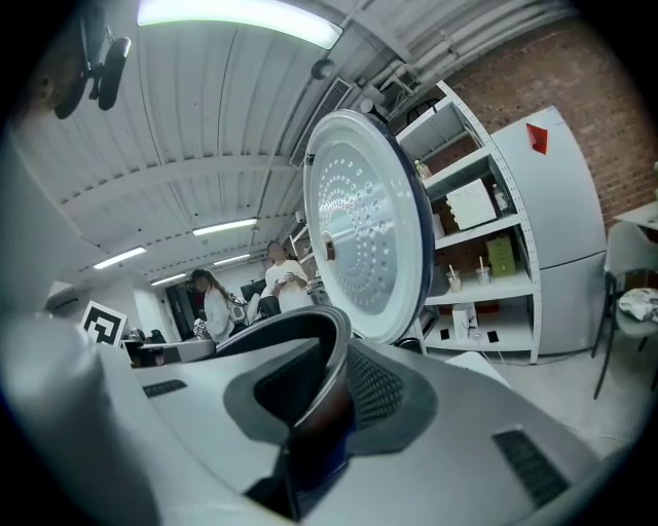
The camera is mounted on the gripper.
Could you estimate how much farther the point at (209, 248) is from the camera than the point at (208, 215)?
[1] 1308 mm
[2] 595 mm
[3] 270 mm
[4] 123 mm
[1]
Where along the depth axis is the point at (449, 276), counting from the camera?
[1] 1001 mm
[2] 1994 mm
[1]
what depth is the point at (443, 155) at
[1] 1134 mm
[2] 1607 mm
[1]
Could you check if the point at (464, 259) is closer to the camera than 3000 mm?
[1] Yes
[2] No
[1]
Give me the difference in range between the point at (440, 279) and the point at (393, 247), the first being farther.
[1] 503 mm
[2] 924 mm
[2]
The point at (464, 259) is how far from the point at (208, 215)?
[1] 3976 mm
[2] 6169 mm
[1]
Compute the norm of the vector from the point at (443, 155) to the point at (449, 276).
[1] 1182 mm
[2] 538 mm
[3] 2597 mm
[1]
